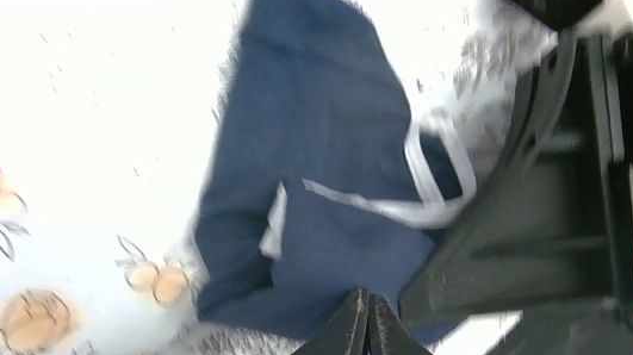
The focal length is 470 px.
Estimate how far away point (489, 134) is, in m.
0.233
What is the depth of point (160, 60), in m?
0.143
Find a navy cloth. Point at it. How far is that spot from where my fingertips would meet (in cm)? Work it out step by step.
Where the fingertips would meet: pixel (367, 303), depth: about 14.9 cm
Navy cloth: pixel (318, 111), depth: about 17.5 cm
Forward = object depth - fingertip depth = 17.5 - 14.9 = 2.6 cm
Right of the fingertips: about -1.9 cm
Down from the fingertips: about -6.9 cm
Distance = sqrt(forward^2 + right^2 + down^2) = sqrt(2.6^2 + (-1.9)^2 + (-6.9)^2) = 7.6 cm
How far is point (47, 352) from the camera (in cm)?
14.1
